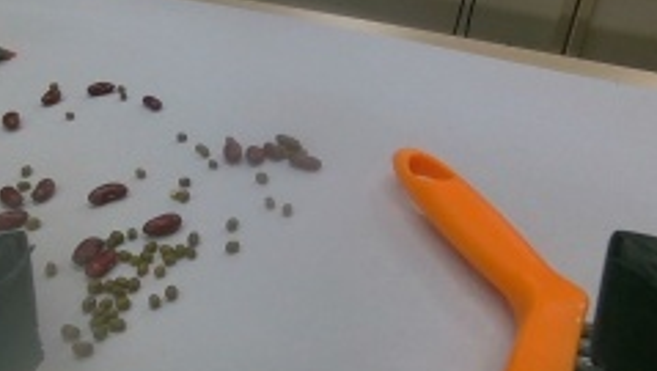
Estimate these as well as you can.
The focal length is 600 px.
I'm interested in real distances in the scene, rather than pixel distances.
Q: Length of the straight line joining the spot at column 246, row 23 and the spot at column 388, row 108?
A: 18.4 cm.
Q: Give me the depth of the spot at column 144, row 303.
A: 19.3 cm.
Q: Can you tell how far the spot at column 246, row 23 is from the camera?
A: 47.5 cm.
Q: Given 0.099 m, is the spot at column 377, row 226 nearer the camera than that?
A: No.
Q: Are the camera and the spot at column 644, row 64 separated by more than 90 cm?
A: Yes.
